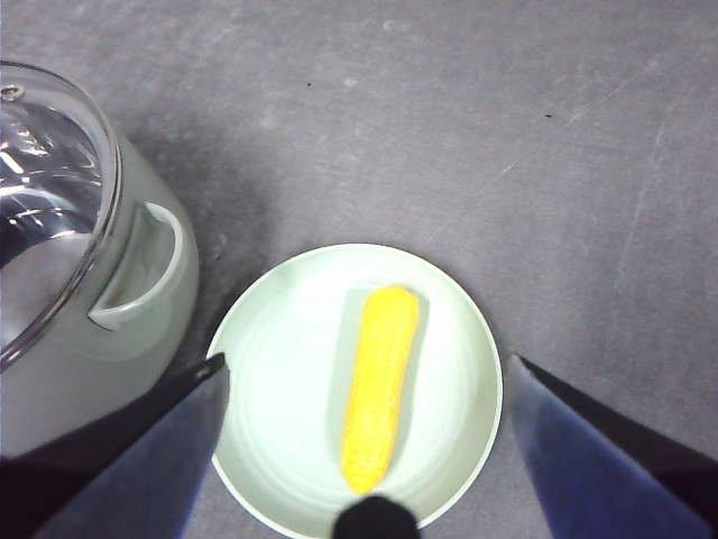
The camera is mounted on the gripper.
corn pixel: <380, 387>
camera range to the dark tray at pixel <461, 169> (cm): No dark tray in view
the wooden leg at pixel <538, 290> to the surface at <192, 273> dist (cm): No wooden leg visible
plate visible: Yes
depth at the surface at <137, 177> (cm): 29.8
